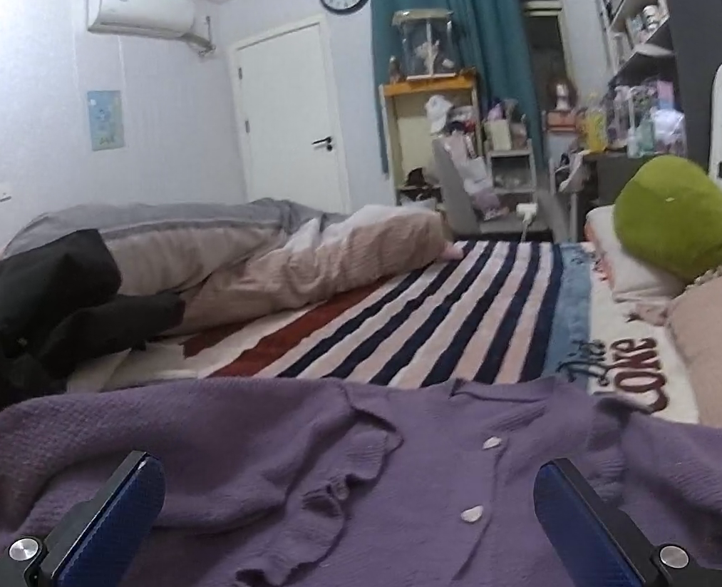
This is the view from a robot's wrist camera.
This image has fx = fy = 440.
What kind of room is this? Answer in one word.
Bedroom
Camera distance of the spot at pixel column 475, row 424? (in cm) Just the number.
46.0
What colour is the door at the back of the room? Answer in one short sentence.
The door is white.
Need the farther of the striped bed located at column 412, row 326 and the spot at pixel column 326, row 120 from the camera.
spot at pixel column 326, row 120
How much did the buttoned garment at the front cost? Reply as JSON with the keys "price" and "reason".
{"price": null, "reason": "The photo doesn't show what the garment cost."}
